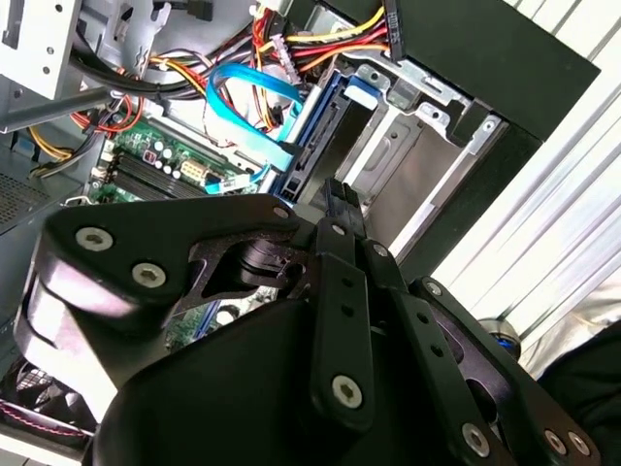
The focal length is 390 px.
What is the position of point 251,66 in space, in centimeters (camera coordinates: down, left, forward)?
(-11.0, 3.8, 25.5)

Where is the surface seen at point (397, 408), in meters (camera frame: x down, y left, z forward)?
(0.035, -0.017, 0.075)

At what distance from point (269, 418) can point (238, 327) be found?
2.0 cm

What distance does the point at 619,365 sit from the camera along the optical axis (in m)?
0.64

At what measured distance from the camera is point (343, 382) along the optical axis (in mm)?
66

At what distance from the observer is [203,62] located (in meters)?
0.30

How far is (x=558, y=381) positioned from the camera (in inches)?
27.11

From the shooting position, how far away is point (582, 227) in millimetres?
379

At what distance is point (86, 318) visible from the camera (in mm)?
69

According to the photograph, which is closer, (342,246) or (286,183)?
(342,246)

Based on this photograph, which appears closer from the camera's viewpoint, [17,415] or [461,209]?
[461,209]

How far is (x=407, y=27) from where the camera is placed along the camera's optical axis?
6.22 inches

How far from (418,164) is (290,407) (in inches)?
10.39

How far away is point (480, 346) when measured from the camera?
10.5cm

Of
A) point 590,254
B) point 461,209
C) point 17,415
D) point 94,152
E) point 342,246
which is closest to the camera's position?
point 342,246

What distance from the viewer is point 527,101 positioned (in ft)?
0.55

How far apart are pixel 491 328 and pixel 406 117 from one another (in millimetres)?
254

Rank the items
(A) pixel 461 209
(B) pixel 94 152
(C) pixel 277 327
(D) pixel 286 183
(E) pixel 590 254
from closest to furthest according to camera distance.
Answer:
(C) pixel 277 327, (A) pixel 461 209, (D) pixel 286 183, (B) pixel 94 152, (E) pixel 590 254

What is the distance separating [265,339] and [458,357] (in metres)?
0.06

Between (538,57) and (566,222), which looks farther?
(566,222)

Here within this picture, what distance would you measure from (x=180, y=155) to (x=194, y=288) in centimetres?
28.0

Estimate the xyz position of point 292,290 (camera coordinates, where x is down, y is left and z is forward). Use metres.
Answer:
(0.018, 0.005, 0.116)

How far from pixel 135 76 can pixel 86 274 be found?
26.5 centimetres
